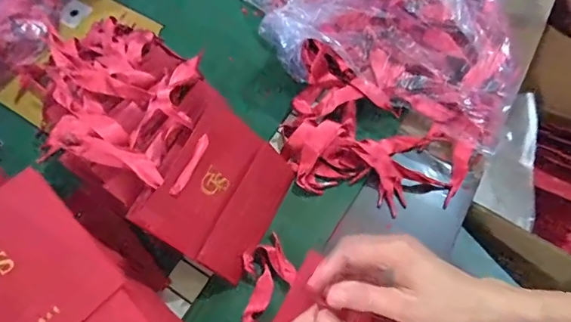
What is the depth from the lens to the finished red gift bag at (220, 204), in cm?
43.3
